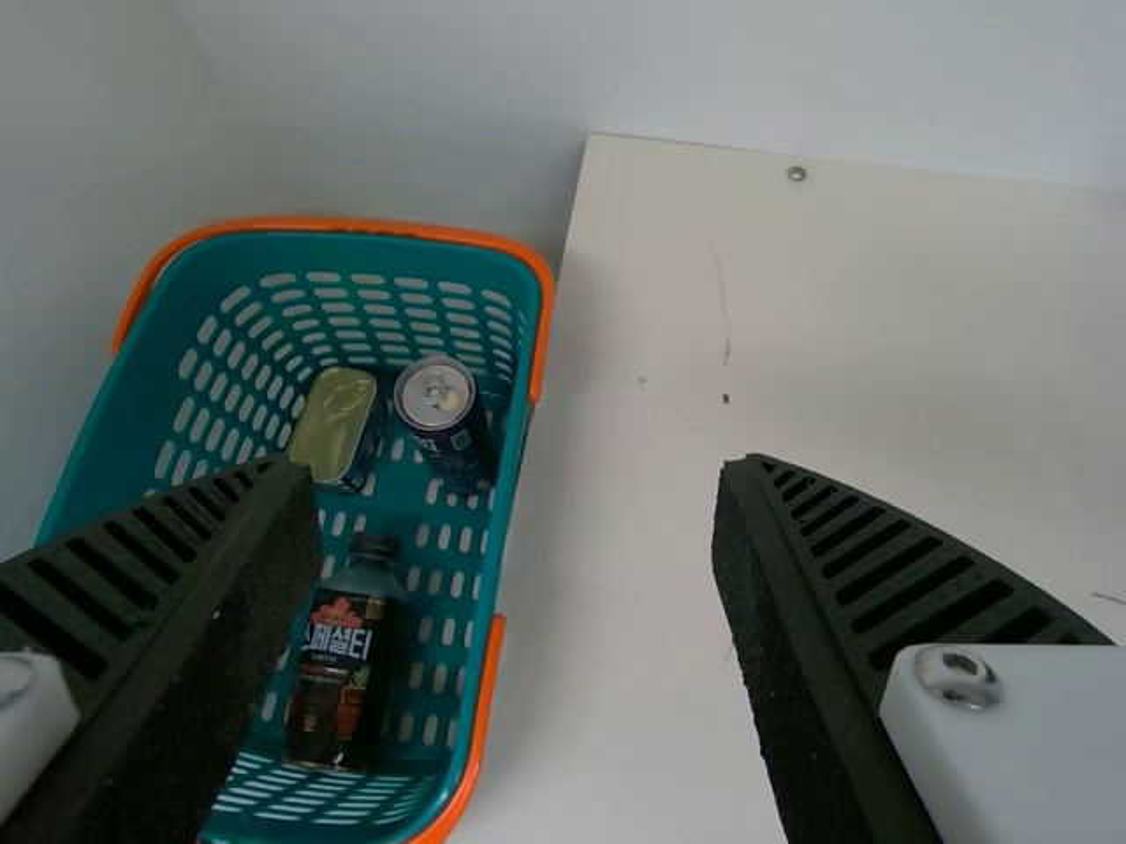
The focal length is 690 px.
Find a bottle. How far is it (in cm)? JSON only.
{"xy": [354, 649], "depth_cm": 47.7}
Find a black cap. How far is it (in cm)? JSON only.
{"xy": [373, 545], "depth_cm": 52.3}
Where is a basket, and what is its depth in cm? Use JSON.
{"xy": [259, 303], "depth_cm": 53.5}
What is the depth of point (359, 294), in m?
0.543
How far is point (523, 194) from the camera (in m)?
0.642
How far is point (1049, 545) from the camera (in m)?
0.420
